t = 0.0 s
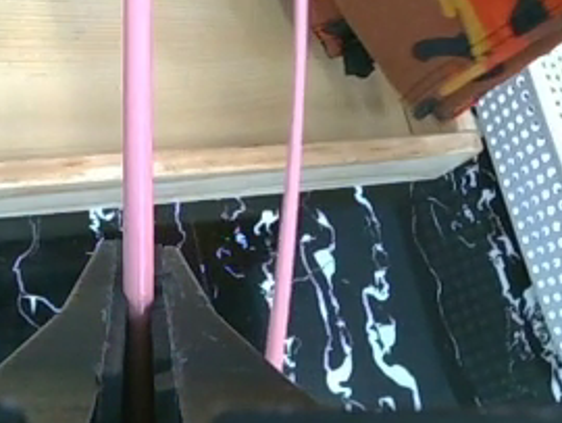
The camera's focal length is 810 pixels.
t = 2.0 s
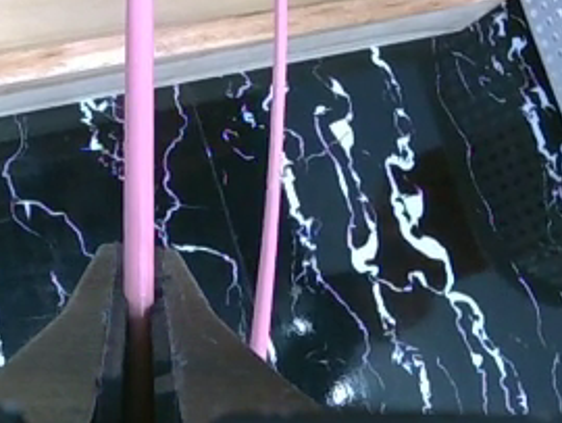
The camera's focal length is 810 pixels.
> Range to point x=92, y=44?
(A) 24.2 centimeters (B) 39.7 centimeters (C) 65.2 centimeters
(B)
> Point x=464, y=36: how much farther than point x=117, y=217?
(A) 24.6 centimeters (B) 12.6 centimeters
(B)
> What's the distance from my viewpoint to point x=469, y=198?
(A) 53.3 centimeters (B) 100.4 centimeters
(A)
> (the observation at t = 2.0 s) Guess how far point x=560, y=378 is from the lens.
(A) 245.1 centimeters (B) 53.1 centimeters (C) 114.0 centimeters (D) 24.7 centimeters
(B)
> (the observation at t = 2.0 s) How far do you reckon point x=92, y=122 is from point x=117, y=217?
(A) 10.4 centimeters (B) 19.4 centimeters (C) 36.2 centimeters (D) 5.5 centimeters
(D)
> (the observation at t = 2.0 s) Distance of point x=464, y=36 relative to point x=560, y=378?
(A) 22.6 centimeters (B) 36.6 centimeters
(A)
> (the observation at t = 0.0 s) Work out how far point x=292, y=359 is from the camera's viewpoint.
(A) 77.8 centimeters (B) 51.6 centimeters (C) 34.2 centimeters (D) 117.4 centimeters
(B)
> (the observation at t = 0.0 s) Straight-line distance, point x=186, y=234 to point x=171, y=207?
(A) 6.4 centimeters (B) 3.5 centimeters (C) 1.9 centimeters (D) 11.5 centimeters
(C)
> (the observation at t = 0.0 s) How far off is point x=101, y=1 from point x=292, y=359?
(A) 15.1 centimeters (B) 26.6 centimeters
(B)
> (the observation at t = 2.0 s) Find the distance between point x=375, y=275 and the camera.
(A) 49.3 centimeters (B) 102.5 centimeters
(A)
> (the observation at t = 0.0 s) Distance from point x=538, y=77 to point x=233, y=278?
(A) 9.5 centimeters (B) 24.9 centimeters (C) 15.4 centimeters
(B)
